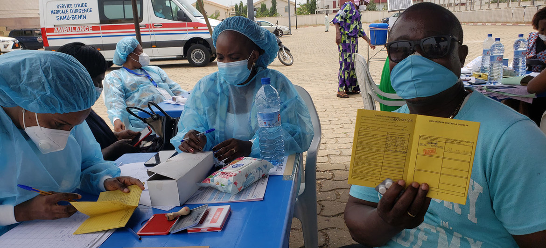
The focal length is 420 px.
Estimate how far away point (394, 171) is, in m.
0.760
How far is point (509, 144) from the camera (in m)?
0.776
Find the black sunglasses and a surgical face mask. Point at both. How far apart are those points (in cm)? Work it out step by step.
Black sunglasses: pixel (425, 45), depth ~ 88.4 cm
Surgical face mask: pixel (420, 77), depth ~ 88.2 cm
Difference in the image plane ~ 6.9 cm
Depth difference = 88.4 - 88.2 = 0.2 cm
Total distance = sqrt(difference in the image plane**2 + depth difference**2) = sqrt(6.9**2 + 0.2**2) = 6.9 cm
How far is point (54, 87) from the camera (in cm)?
97.1
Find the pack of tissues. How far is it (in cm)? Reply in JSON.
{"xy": [238, 174], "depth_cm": 107.2}
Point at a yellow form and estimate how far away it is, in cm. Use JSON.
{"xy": [414, 152], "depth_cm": 73.6}
